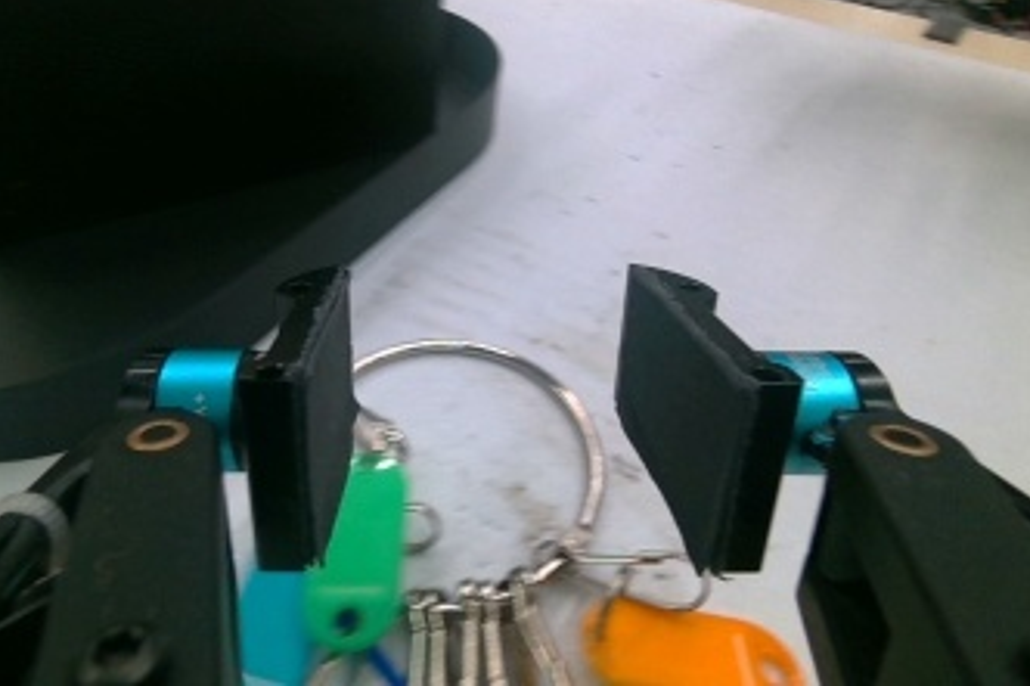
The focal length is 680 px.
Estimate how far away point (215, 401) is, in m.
0.079
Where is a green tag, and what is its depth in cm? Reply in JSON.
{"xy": [355, 538], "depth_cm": 15.5}
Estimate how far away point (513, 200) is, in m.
0.277
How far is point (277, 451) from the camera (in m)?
0.078
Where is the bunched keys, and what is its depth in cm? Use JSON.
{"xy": [476, 631], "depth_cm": 14.8}
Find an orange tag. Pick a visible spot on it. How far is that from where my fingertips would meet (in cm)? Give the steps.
Where the fingertips would meet: at (485, 358), depth ≈ 11.4 cm
Orange tag: at (684, 653), depth ≈ 14.7 cm
Forward = object depth − fingertip depth = 14.7 − 11.4 = 3.3 cm
Right of the fingertips ≈ 4.7 cm
Down from the fingertips ≈ 6.7 cm
Straight-line distance = √(forward² + right² + down²) = √(3.3² + 4.7² + 6.7²) = 8.8 cm
